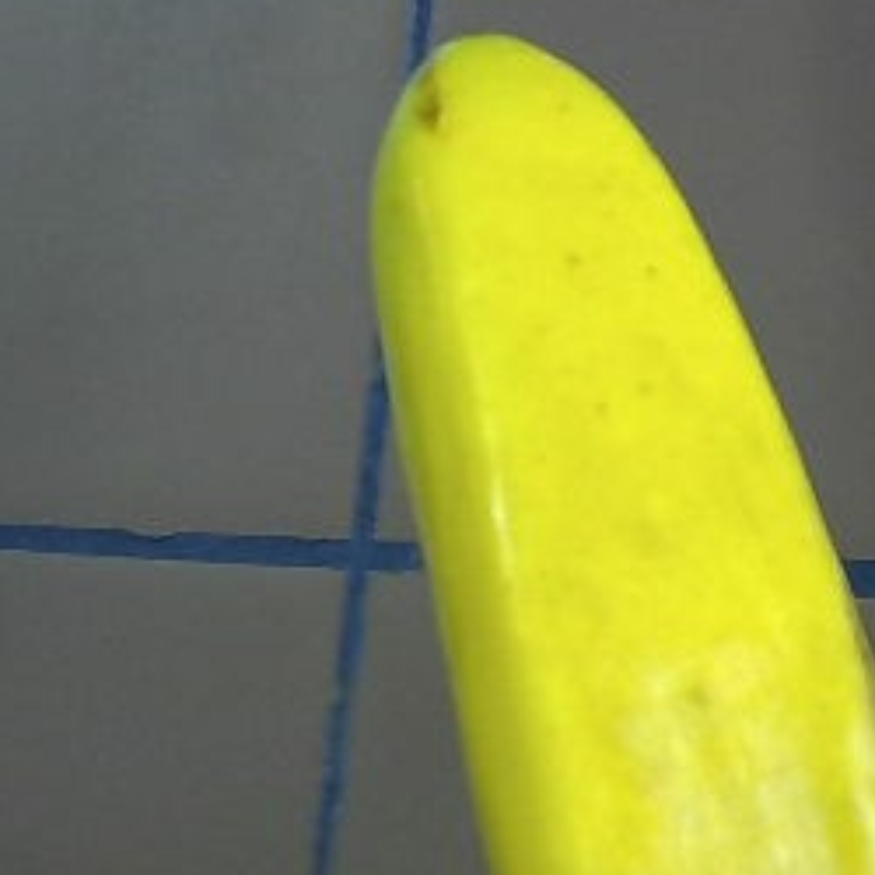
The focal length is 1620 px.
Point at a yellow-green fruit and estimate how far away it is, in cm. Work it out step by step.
Position in the image: (666, 694)
Endpoints: (462, 733), (867, 651)
Apparent span = sqrt((867 - 462)^2 + (733 - 651)^2) = 413 px
Real span: about 3.4 cm
Depth = focal length * real span / apparent span = 1620 * 3.4 / 413 = 13.3 cm
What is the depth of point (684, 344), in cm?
14.2
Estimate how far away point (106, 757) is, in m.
0.564
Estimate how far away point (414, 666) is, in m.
0.499
